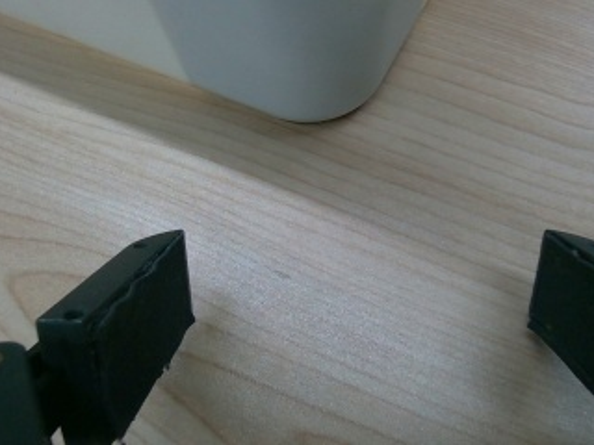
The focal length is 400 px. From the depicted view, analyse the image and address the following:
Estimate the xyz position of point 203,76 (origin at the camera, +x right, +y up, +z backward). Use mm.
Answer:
(-29, 46, -129)

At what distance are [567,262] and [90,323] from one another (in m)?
0.084

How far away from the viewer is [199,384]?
0.325ft

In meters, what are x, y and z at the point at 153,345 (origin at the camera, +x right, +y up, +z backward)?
(-0.026, -0.023, -0.076)

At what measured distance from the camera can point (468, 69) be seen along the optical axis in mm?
136

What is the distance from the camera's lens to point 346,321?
0.336 feet

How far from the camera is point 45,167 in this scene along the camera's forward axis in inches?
5.20

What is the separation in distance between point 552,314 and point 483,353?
23 millimetres

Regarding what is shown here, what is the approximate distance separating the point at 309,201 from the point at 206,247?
0.032 meters

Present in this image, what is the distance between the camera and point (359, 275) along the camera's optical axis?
107mm

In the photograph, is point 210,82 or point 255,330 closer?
point 255,330

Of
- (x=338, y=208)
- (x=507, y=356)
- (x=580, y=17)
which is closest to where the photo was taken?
(x=507, y=356)

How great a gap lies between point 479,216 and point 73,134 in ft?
0.430

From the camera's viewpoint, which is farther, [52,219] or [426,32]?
[426,32]

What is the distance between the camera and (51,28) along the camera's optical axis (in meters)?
0.153

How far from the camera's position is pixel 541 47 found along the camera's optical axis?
0.455 ft

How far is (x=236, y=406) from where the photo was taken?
9.6 cm
